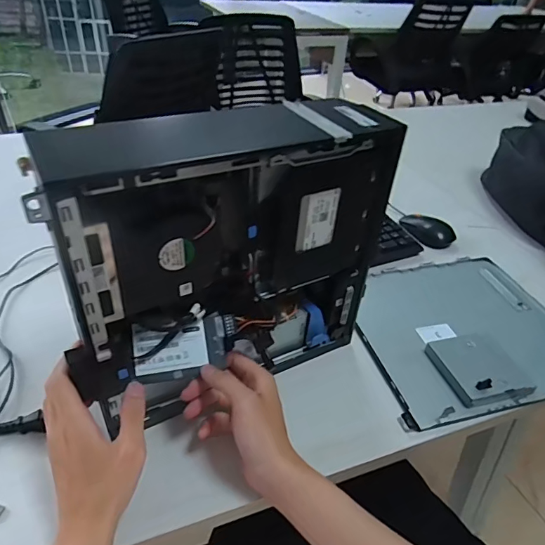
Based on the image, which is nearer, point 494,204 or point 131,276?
point 131,276

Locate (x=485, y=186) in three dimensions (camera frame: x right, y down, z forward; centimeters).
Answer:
(47.0, -19.0, 98.3)

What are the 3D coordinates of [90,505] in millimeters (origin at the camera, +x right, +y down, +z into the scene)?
(-142, 181, 347)

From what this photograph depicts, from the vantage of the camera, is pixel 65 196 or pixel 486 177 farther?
pixel 486 177

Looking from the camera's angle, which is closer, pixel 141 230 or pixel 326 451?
pixel 141 230

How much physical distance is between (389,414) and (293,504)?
0.553 feet

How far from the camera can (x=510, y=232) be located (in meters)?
0.82

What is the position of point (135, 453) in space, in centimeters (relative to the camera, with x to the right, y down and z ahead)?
(-11.3, 14.9, 36.8)

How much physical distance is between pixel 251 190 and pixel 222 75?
1.98 metres

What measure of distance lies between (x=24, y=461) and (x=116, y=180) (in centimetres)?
30.5

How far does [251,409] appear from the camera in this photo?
0.40 metres

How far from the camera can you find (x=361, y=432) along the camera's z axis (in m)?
0.51

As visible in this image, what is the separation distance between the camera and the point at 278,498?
1.295 ft

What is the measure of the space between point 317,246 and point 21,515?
37.0cm

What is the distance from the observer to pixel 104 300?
37.5 centimetres

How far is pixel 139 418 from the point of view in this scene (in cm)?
38.9

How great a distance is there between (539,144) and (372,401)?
685 millimetres

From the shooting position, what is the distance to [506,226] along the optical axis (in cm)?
84.1

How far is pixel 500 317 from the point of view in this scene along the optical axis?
0.68m

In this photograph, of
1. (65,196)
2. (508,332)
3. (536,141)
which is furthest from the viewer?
(536,141)

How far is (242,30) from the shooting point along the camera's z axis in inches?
78.92

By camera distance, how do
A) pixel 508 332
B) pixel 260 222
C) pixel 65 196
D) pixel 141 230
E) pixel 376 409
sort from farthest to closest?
pixel 508 332, pixel 376 409, pixel 260 222, pixel 141 230, pixel 65 196

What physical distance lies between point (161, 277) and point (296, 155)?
0.16 m
